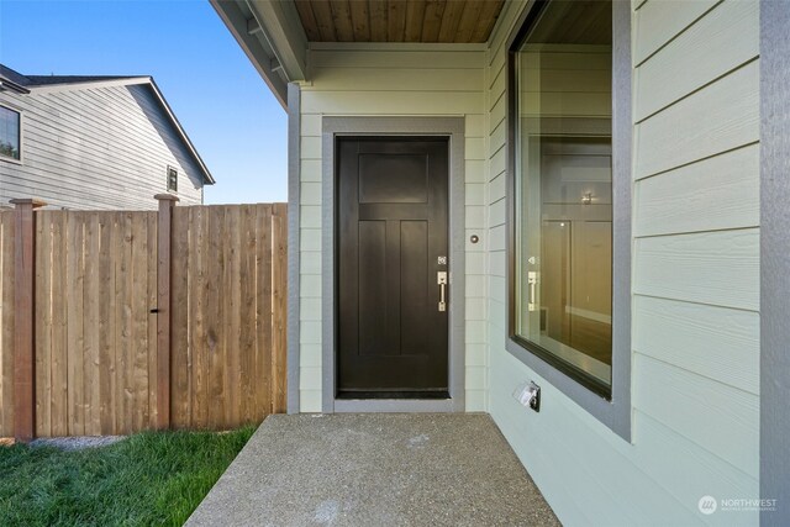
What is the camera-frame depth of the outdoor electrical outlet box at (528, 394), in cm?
184.0
